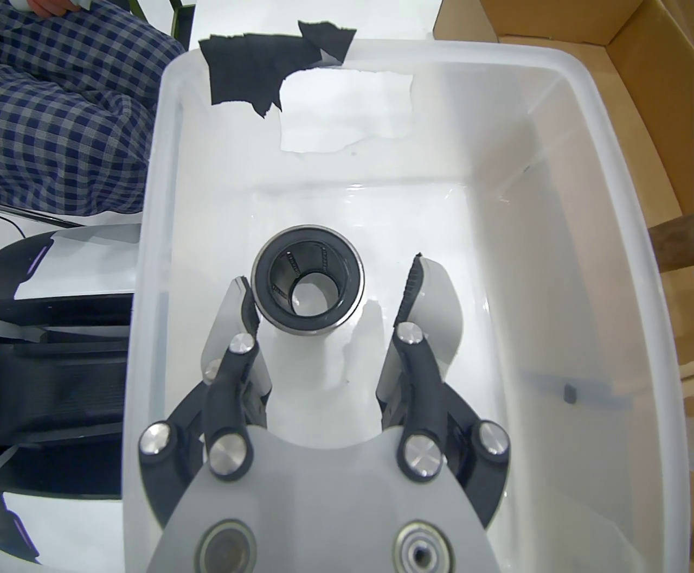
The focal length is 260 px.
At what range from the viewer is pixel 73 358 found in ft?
1.41

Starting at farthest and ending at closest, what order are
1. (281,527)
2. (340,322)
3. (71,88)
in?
(71,88), (340,322), (281,527)

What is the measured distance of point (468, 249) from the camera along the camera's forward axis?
194mm

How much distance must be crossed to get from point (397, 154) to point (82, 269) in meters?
0.54

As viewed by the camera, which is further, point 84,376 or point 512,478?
point 84,376

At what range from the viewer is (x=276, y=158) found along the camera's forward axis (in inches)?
6.88

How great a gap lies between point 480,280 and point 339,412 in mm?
138

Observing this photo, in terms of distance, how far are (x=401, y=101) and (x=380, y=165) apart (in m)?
0.08

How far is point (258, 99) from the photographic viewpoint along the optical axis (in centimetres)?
12.9

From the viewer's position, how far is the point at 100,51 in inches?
13.07

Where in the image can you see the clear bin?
(379, 50)

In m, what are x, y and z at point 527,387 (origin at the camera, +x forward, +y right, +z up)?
(0.159, 0.124, -0.072)

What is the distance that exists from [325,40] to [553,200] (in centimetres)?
13.6

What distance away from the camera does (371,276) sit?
0.19m

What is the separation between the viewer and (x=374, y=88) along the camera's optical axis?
22.7 cm

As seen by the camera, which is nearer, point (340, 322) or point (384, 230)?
point (340, 322)

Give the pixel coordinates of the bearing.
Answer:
(304,270)

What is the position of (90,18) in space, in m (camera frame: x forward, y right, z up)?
(0.314, -0.343, 0.363)

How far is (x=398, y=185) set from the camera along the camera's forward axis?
0.673ft
